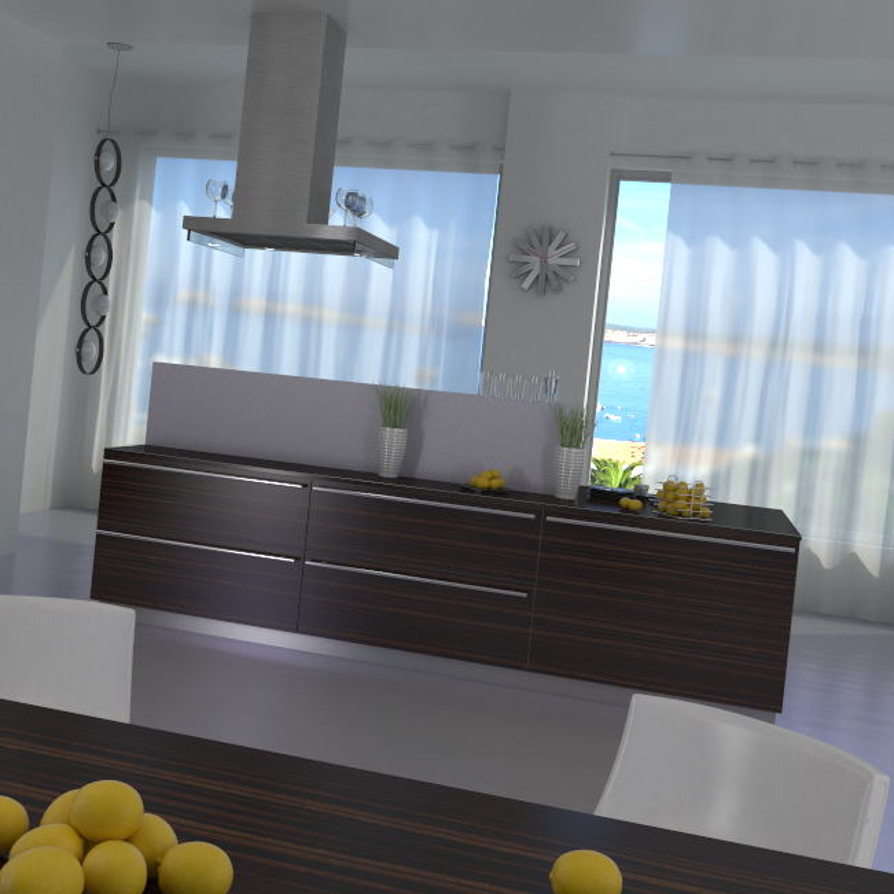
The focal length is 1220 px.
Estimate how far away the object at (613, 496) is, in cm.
607.8
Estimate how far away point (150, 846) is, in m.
1.371
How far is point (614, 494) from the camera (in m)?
6.068
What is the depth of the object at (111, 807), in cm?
137.8
